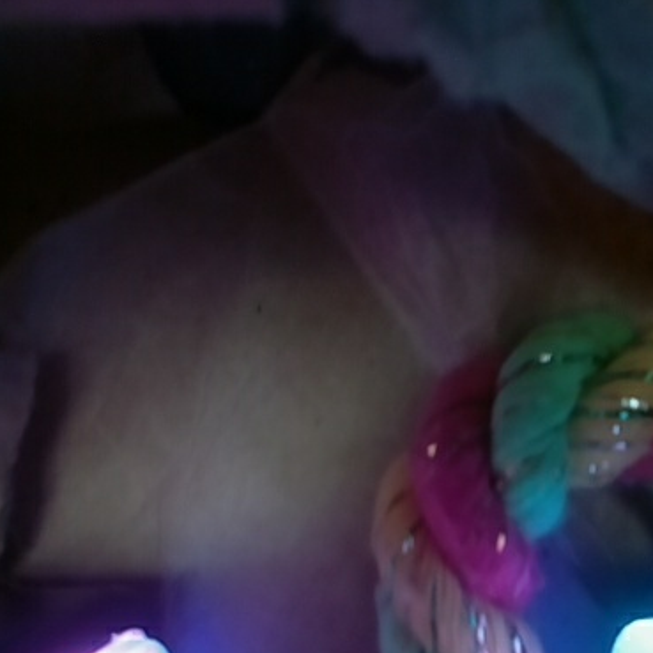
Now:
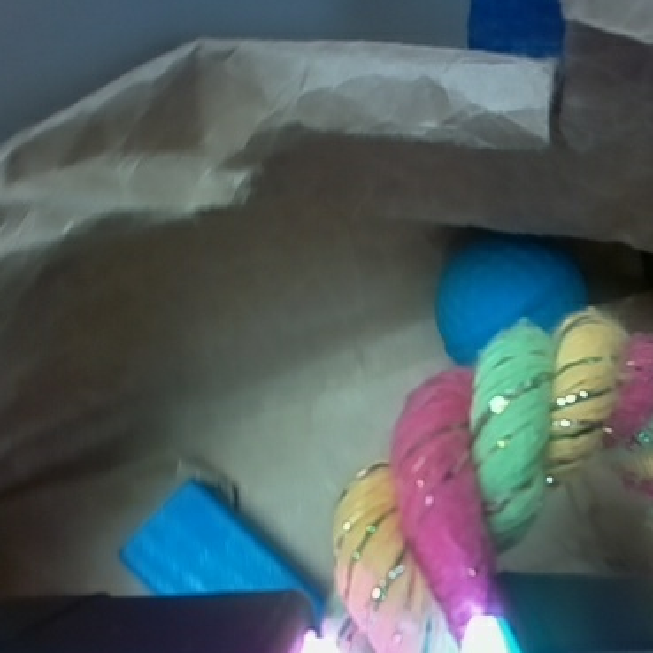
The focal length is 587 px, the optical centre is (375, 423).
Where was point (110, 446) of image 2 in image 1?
out of view
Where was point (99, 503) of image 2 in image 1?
out of view
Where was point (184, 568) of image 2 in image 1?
out of view
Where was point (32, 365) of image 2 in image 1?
out of view
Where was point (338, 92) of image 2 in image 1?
out of view
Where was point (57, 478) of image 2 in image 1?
out of view
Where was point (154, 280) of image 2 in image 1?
out of view
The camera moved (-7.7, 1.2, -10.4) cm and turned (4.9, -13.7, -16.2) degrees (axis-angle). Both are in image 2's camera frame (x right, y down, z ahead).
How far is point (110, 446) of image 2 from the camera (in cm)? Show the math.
Same point in image 1: out of view, so can't triangulate
Depth by eye ~ 18.4 cm
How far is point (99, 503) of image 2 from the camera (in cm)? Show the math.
Same point in image 1: out of view, so can't triangulate
Depth by eye ~ 18.1 cm
